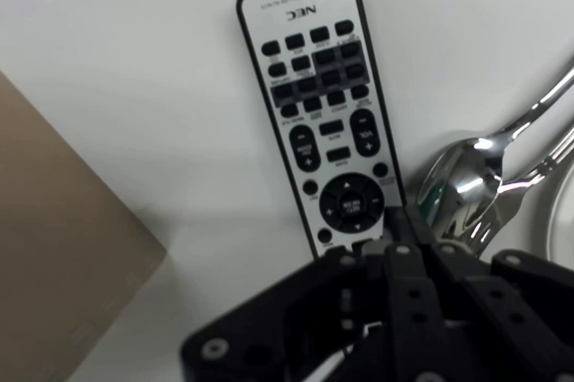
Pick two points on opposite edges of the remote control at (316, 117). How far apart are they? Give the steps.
Actual span: about 5.0 cm
Endpoints: (273, 127), (384, 102)
Apparent span = sqrt((384 - 273)^2 + (127 - 102)^2) = 114 px
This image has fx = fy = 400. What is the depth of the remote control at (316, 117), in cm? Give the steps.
Depth = focal length * actual span / apparent span = 400 * 5.0 / 114 = 17.5 cm
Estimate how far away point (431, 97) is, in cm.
19.2
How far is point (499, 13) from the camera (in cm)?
18.1
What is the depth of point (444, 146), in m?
0.200
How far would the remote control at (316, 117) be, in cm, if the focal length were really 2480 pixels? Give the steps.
Depth = focal length * actual span / apparent span = 2480 * 5.0 / 114 = 108.8 cm
